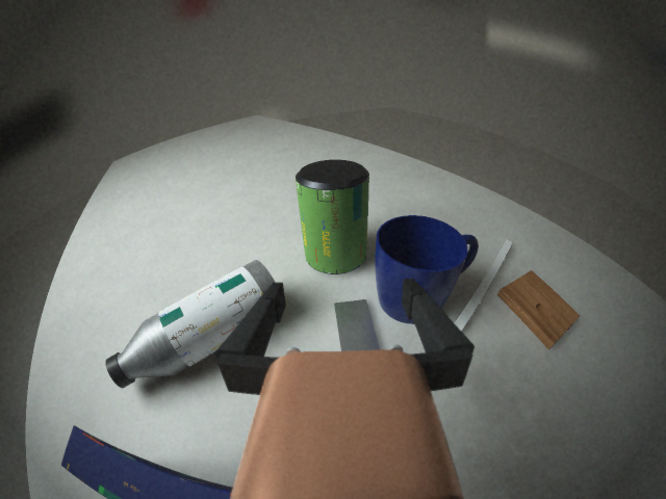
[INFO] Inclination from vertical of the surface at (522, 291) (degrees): 90
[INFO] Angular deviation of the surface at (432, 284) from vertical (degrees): 1
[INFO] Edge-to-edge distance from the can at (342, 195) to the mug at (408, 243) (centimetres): 3
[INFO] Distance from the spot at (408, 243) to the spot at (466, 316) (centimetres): 10
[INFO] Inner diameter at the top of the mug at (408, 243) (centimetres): 8
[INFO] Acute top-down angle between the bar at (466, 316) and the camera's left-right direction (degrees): 44
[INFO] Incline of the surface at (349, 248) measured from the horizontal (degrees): 90
